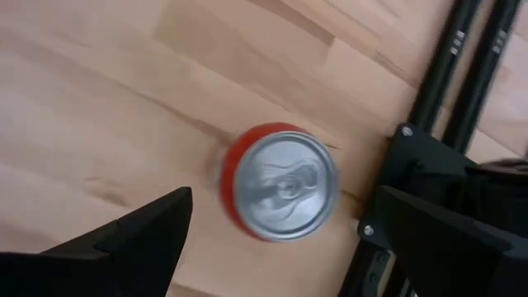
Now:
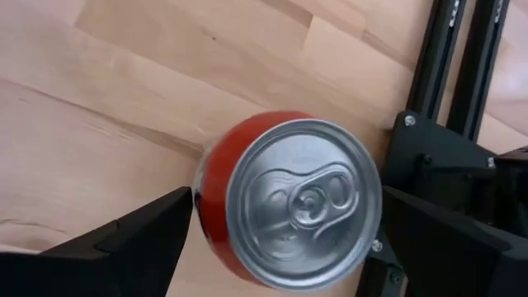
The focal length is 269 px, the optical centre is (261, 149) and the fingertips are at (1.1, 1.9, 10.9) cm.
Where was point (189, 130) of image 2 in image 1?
[223, 122]
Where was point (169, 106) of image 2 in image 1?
[211, 102]
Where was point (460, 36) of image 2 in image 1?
[461, 63]
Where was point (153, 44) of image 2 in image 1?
[206, 54]
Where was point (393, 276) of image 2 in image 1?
[379, 257]
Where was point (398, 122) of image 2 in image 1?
[397, 132]
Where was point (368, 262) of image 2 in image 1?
[361, 244]
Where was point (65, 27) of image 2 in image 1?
[144, 38]
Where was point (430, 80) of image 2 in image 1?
[429, 98]
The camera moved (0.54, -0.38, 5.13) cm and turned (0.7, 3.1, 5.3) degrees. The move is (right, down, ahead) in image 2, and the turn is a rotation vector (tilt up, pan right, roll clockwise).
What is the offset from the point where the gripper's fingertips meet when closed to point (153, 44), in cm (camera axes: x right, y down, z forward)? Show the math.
In image 1: (206, 54)
Lens distortion: small
Corrected for the turn = (206, 54) rotated by (-0.7, -3.1, -5.3) degrees = (182, 63)
Parallax in x = 182 − 153 = 29 px
Pixels from centre = 182 − 261 = -79 px
Depth = (focal length × move right − pixels from centre × move ahead) ÷ parallax = (269 × 0.54 − (-79) × 5.13) ÷ 29 = (145.26 − (-405.27)) ÷ 29 = 550.53 ÷ 29 = 19.0 cm
Right of the camera ≈ -7.8 cm
Down from the camera ≈ -7.5 cm
From the fingertips = (right, down, depth) − fingertips = (-7.8, -7.5, 19.0) − (1.1, 1.9, 10.9) = (-8.9, -9.4, 8.1) cm
Between the fingers? no
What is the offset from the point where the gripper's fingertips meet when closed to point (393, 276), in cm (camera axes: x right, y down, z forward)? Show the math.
In image 1: (379, 257)
Lens distortion: small
Corrected for the turn = (379, 257) rotated by (-0.7, -3.1, -5.3) degrees = (372, 248)
Parallax in y = 248 − 276 = -28 px
Pixels from centre = 248 − 149 = 99 px
Depth = (focal length × move down − pixels from centre × move ahead) ÷ parallax = (269 × (-0.38) − 99 × 5.13) ÷ (-28) = (-102.22 − 507.87) ÷ (-28) = -610.09 ÷ (-28) = 21.8 cm
Right of the camera ≈ 10.8 cm
Down from the camera ≈ 10.5 cm
From the fingertips = (right, down, depth) − fingertips = (10.8, 10.5, 21.8) − (1.1, 1.9, 10.9) = (9.7, 8.6, 10.9) cm
Between the fingers? no
